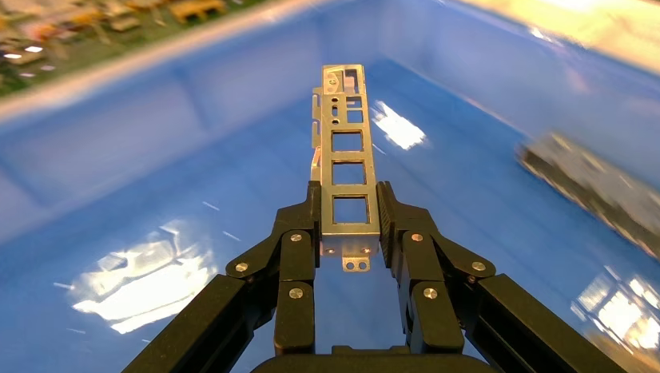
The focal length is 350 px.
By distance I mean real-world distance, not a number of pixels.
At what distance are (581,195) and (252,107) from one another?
27.1cm

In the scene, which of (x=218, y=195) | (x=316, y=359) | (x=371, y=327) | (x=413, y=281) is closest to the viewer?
(x=316, y=359)

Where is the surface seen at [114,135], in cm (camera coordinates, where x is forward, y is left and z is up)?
(26.5, 16.5, 3.9)

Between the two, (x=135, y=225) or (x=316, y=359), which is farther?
(x=135, y=225)

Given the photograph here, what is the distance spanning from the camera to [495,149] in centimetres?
28.3

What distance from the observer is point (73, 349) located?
0.21m

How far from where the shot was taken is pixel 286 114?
13.27 inches

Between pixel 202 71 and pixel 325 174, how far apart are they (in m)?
0.17

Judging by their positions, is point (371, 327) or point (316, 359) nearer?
point (316, 359)

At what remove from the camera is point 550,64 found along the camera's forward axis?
253 millimetres

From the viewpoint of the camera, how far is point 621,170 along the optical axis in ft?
0.78

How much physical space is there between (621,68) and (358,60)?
223mm

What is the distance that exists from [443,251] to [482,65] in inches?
9.54

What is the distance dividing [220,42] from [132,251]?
172mm

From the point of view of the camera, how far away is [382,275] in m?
0.22

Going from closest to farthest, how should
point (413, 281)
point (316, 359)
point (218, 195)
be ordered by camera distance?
point (316, 359), point (413, 281), point (218, 195)

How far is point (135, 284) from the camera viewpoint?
235 millimetres

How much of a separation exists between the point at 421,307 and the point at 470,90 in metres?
0.28

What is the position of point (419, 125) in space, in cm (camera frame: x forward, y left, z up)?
(30.9, -8.0, 5.4)

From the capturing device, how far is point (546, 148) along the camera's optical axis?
0.849 ft

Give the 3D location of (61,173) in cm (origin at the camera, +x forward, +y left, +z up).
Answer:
(26.0, 20.3, 1.0)

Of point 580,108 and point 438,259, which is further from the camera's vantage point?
point 580,108

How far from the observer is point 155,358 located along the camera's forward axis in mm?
76
